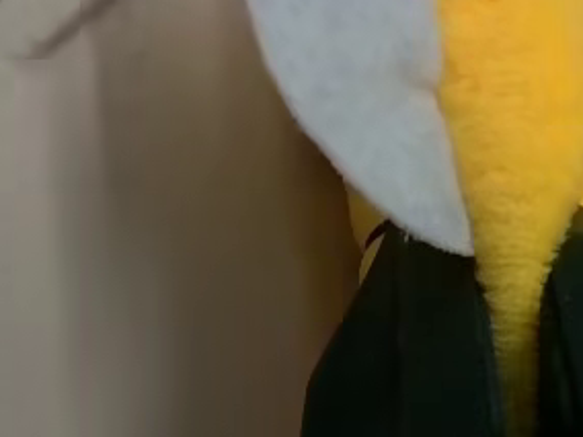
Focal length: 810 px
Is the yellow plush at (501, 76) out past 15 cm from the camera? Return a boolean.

False

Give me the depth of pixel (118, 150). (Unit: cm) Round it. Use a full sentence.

Pixel (118, 150) lies at roughly 11 cm from the camera.

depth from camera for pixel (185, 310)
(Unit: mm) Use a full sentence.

Along the camera's viewing axis, pixel (185, 310) is 110 mm out.

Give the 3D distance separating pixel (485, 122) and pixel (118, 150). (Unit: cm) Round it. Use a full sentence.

The actual distance between pixel (485, 122) and pixel (118, 150) is close to 5 cm.

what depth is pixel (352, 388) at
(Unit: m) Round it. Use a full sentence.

Seen from the camera, pixel (352, 388) lies at a depth of 0.07 m.

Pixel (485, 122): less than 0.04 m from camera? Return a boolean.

False

